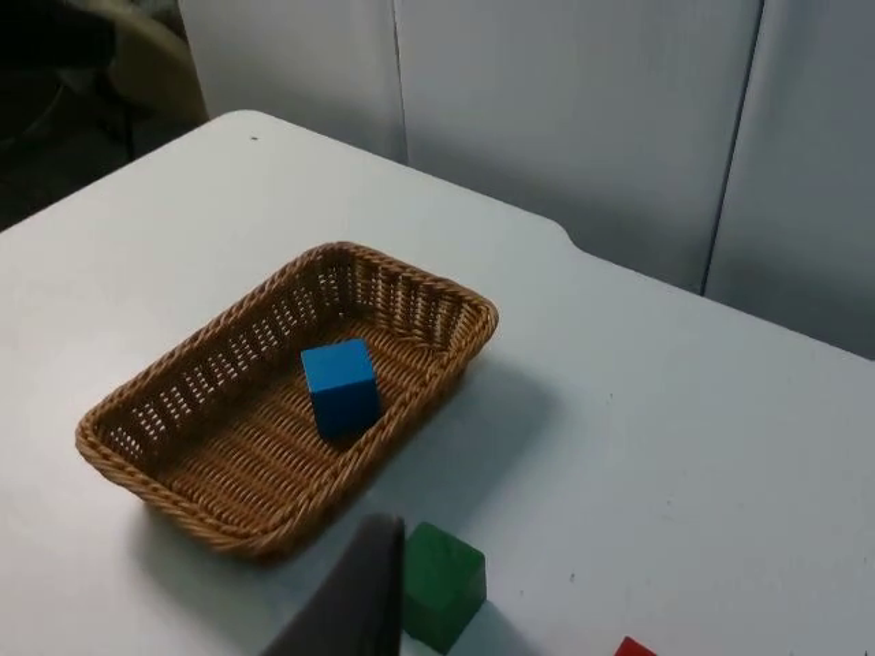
Which of the small blue cube @ (x=338, y=369) or the green cube @ (x=445, y=570) would a wiper moving downward from the image's top border reach sooner?
A: the green cube
B: the small blue cube
B
Is the arm less likely to bump nearby things while moving the small blue cube @ (x=338, y=369) than while moving the basket @ (x=208, y=436)?
A: no
B: yes
B
If this photo were printed on thin paper, held up to a light and viewed from the back, on which side would the basket @ (x=208, y=436) be: left or right?
A: right
B: left
A
Cropping away the half of the image without the part of the basket @ (x=208, y=436), which half would be kept, left or right?
A: left
B: right
A
